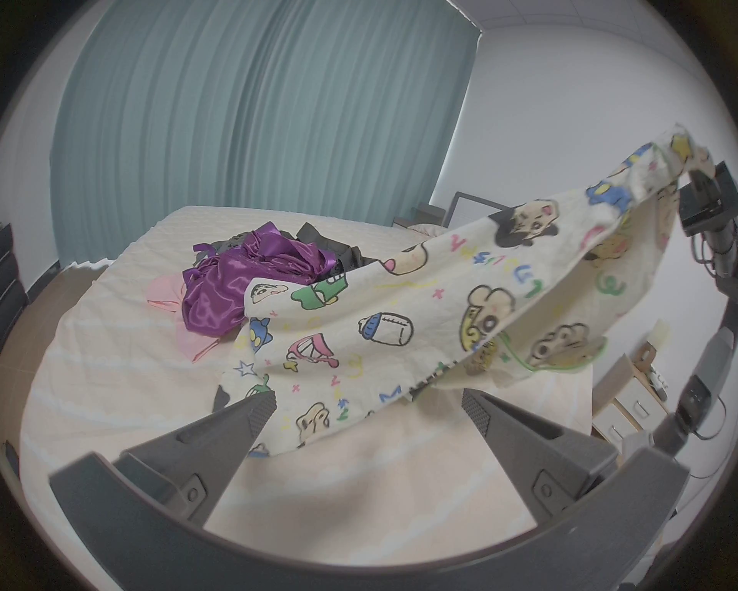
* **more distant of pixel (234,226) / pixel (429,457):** pixel (234,226)
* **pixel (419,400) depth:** 9.4 in
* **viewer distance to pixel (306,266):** 11.5 in
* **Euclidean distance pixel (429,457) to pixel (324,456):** 4.4 in
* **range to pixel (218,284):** 9.0 in
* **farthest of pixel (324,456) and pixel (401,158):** pixel (401,158)
